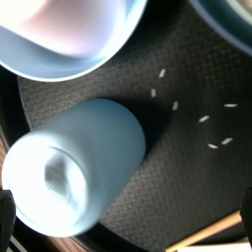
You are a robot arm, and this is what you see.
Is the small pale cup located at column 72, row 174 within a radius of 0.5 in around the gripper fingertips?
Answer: No.
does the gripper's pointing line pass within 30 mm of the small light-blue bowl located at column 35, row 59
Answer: No.
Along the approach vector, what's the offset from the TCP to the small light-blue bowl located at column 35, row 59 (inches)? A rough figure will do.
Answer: 3 in.
